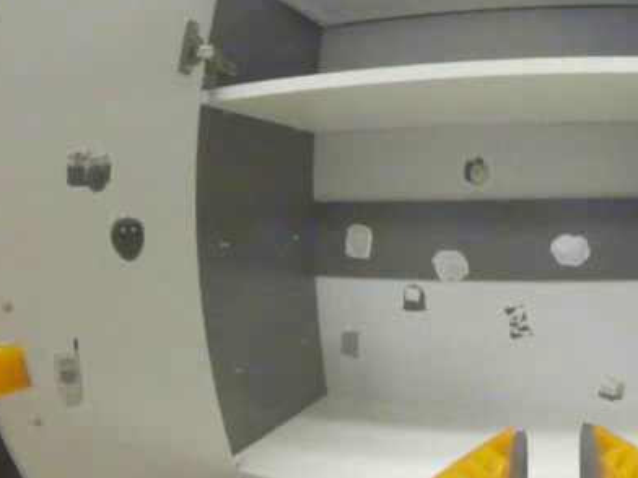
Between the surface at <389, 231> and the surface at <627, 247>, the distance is thirty-one centimetres.
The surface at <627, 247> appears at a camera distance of fifty-five centimetres.
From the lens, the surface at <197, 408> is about forty-eight centimetres away.
